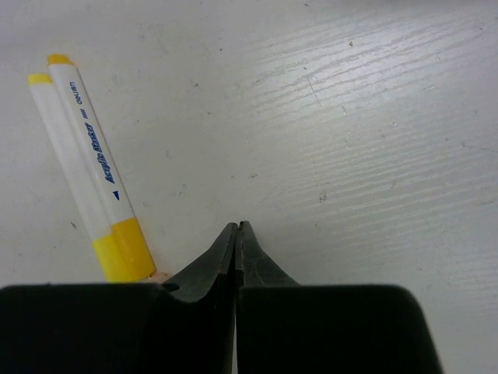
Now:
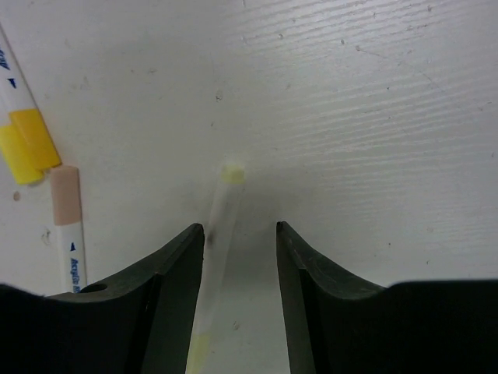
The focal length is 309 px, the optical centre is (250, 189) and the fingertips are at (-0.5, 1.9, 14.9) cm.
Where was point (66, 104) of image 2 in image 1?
[165, 212]
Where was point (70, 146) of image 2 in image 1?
[165, 253]
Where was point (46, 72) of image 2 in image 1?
[147, 181]
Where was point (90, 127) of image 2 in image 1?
[189, 232]
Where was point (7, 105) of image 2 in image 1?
[111, 218]
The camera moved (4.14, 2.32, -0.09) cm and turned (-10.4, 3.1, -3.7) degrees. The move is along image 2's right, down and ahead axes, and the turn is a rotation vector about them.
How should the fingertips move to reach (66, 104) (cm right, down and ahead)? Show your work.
Match in image 1: (165, 212)
Lens distortion: small
With the camera's turn undone = (165, 212) rotated by (10.4, -3.1, 3.7) degrees = (147, 149)
Shift in x = 147 - 66 = 81 px
Pixels from centre = 147 - 250 = -103 px
Depth = (focal length * move right - pixels from centre * move ahead) / shift = (309 * 4.14 - (-103) * (-0.09)) / 81 = (1279.26 - 9.27) / 81 = 1269.99 / 81 = 15.7 cm
Right of the camera ≈ -9.5 cm
Down from the camera ≈ -4.3 cm
From the fingertips = (right, down, depth) - fingertips = (-9.5, -4.3, 15.7) - (-0.5, 1.9, 14.9) = (-9.0, -6.2, 0.8) cm
Between the fingers? no
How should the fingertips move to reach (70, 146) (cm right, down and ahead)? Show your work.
Match in image 1: (165, 253)
Lens distortion: small
With the camera's turn undone = (165, 253) rotated by (10.4, -3.1, 3.7) degrees = (146, 191)
Shift in x = 146 - 70 = 76 px
Pixels from centre = 146 - 250 = -104 px
Depth = (focal length * move right - pixels from centre * move ahead) / shift = (309 * 4.14 - (-104) * (-0.09)) / 76 = (1279.26 - 9.36) / 76 = 1269.9 / 76 = 16.7 cm
Right of the camera ≈ -9.9 cm
Down from the camera ≈ -2.4 cm
From the fingertips = (right, down, depth) - fingertips = (-9.9, -2.4, 16.7) - (-0.5, 1.9, 14.9) = (-9.4, -4.3, 1.8) cm
Between the fingers? no
